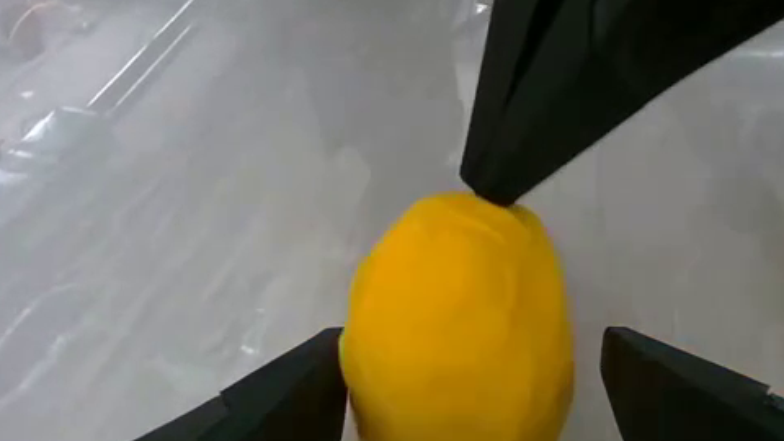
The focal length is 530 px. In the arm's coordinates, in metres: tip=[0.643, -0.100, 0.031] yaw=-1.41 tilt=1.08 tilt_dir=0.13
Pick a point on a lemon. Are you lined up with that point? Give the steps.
Lemon: pixel (461, 351)
Going straight down, the gripper lands at: (476, 360)
Error right in the picture ≈ -0.006 m
Error up in the picture ≈ -0.013 m
Picture right, in the arm's axes = (cos(yaw), sin(yaw)) = (cos(-1.41), sin(-1.41)) = (0.160, -0.987)
Picture up, in the arm's axes = (-sin(yaw), cos(yaw)) = (0.987, 0.160)
Move = error right × picture right + error up × picture up = -0.006 × (0.160, -0.987) + (-0.013) × (0.987, 0.160) = (-0.014, 0.004) m
New position = tip + move = (0.643, -0.100) + (-0.014, 0.004) = (0.629, -0.096) m
Distance to move = √((-0.014)² + 0.004²) = 0.015 m
Lined up (within 0.02 m)? 0.015 < 0.02, so yes
